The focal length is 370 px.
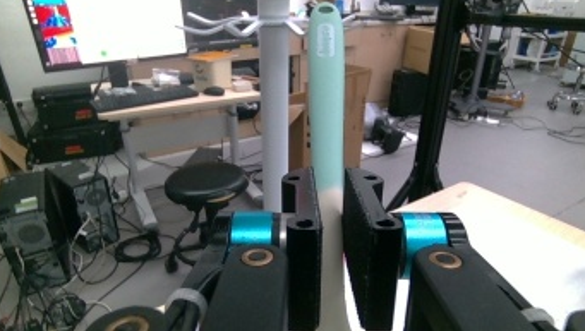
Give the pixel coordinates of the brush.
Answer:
(325, 105)

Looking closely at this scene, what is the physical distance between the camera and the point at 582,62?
14.627 ft

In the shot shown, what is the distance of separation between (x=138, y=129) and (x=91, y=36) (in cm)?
54.3

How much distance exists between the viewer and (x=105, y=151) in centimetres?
257.8

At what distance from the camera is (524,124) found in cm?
349.1

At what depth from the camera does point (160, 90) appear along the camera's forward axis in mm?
1700

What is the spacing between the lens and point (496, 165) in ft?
8.734

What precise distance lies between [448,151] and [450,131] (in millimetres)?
506

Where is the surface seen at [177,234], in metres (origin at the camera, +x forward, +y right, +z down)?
(1.808, -0.562, 0.337)

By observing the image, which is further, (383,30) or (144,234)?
(383,30)

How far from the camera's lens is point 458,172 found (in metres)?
2.567

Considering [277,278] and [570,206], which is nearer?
[277,278]

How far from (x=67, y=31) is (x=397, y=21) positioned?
8.877 ft

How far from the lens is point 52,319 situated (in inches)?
50.04

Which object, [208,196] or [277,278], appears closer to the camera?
[277,278]

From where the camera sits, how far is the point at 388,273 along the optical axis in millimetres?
77

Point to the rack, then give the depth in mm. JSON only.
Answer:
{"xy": [273, 96], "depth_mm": 271}

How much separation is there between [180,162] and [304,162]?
106.5cm

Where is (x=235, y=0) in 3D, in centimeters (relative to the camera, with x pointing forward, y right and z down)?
(204.5, -30.5, -88.6)
